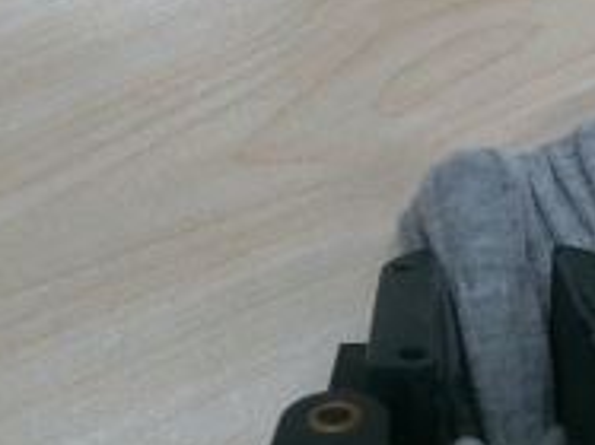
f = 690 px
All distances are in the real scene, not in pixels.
Q: how far is it pixel x=469, y=182 to pixel x=147, y=49
Round it. Tell me briefly.
A: About 3 in, straight-line.
Q: Depth of pixel x=564, y=351 from the viewer? Round it. Tell me briefly.
A: About 3 in from the camera.
Q: What is the depth value of pixel x=272, y=249? Round it. Tell me briefly.
A: Looks like 5 in.
Q: does the camera sit more than 2.4 in from pixel x=46, y=96
A: Yes
Q: Less than 2.6 in from the camera: is that where pixel x=354, y=259 is?
A: No
Q: Which sits further from the lens, pixel x=469, y=182 or pixel x=55, y=55? Tell me briefly.
A: It's pixel x=55, y=55.
